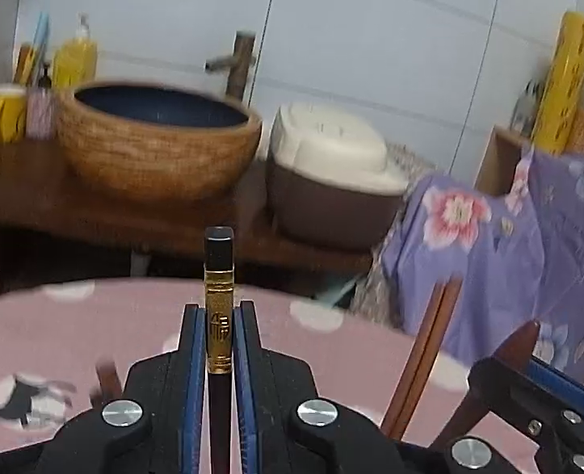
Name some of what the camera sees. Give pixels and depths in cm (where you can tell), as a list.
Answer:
- woven bowl (157, 142): 73.2 cm
- dark chopstick (218, 295)
- rice cooker (331, 182): 74.8 cm

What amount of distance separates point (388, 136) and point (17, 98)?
0.91 meters

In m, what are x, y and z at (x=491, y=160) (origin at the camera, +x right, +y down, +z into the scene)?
(0.578, -0.206, 1.333)

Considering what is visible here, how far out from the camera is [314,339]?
1.965ft

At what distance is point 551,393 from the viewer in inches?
5.90

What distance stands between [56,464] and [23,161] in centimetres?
92.5

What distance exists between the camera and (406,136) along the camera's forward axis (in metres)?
1.28

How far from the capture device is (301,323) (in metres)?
0.62

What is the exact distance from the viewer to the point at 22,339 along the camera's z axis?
453 mm

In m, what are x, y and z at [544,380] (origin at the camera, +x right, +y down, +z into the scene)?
(0.100, 0.057, 0.171)

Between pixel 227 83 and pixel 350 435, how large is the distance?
113.1cm

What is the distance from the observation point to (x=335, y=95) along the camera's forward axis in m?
1.20

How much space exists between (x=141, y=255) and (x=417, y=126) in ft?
2.56

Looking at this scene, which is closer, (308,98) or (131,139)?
(131,139)

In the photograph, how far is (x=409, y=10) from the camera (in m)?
1.13

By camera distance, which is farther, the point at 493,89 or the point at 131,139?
the point at 493,89

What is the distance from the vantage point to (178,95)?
1028 millimetres

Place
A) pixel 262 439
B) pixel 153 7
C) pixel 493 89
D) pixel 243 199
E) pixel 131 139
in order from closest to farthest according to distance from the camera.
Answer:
pixel 262 439 → pixel 131 139 → pixel 243 199 → pixel 153 7 → pixel 493 89
